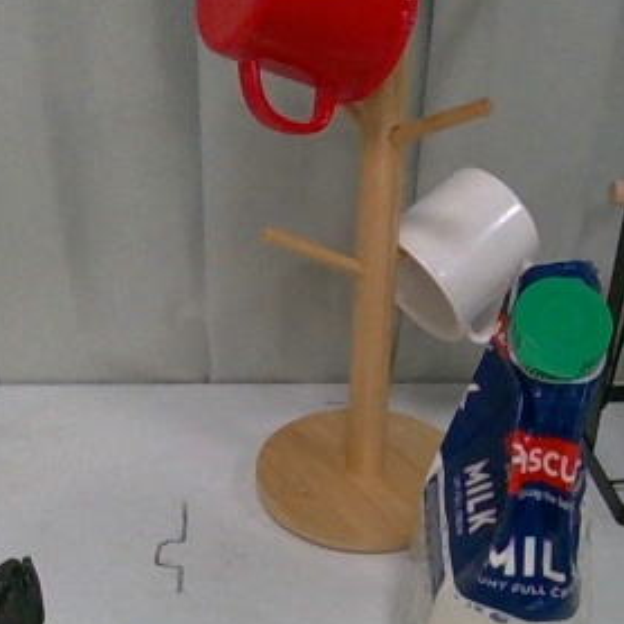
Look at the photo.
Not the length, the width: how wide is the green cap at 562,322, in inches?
1.2 inches
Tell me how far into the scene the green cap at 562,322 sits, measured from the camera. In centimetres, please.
26.7 centimetres
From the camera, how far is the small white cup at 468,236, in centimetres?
45.0 centimetres
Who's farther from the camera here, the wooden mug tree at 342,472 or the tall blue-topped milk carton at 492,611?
the wooden mug tree
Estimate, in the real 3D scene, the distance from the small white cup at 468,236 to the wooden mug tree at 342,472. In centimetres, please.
15.4 centimetres
